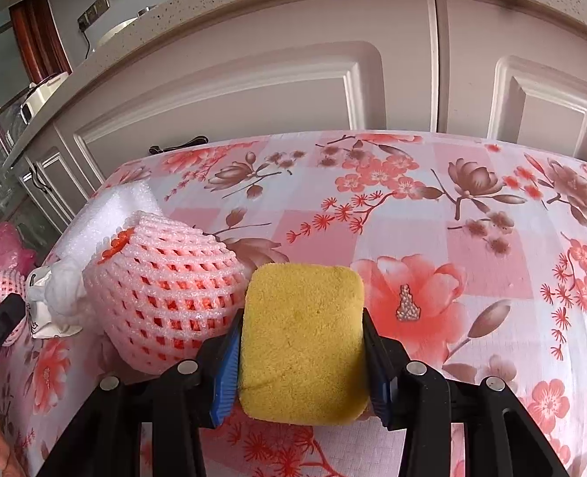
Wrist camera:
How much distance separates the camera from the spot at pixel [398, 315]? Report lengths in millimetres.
About 127 mm
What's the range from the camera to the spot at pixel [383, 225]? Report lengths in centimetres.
About 17.1 cm
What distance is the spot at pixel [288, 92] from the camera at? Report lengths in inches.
About 11.0 in
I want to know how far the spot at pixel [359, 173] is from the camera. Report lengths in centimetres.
About 21.4 cm
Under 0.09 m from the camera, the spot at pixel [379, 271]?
No
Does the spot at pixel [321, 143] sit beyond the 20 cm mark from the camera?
Yes
